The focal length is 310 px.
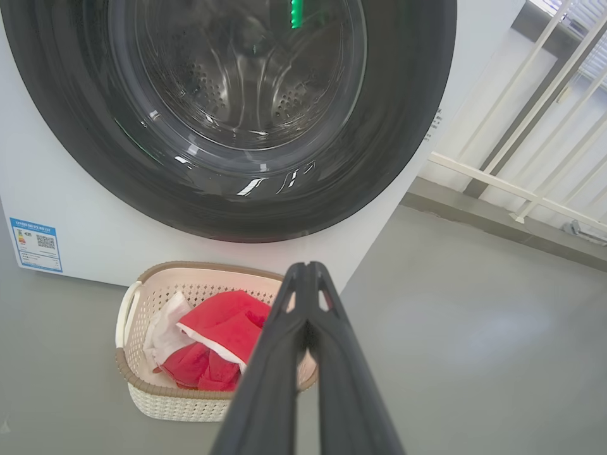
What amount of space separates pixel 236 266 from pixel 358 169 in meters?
0.278

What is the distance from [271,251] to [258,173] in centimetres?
14.9

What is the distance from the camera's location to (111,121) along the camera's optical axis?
14.12 inches

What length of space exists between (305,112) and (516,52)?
4.122 feet

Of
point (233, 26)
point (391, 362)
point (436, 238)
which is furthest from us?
point (436, 238)

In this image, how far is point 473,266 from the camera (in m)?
1.159

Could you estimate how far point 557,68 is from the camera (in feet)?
4.024

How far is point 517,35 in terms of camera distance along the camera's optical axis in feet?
3.705

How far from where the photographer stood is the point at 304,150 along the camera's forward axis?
440mm

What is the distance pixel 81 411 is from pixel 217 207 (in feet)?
1.100

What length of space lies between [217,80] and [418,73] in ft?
0.833

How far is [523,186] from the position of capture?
62.38 inches

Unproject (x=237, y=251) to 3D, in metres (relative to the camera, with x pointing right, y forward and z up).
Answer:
(-0.113, 0.531, -0.041)

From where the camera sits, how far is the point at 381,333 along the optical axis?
0.723 meters

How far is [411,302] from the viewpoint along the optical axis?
0.859 meters

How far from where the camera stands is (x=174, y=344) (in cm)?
48.1

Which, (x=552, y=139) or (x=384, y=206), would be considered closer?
(x=384, y=206)

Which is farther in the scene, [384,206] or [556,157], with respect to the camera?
[556,157]

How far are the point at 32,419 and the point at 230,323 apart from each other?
0.911 feet

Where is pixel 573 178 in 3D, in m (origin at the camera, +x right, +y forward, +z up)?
(1.385, 1.529, 0.251)

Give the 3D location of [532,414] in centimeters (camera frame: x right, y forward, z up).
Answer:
(52.4, 69.0, -43.0)

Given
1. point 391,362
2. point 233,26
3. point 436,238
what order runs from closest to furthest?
1. point 233,26
2. point 391,362
3. point 436,238

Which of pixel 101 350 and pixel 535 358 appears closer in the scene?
pixel 101 350
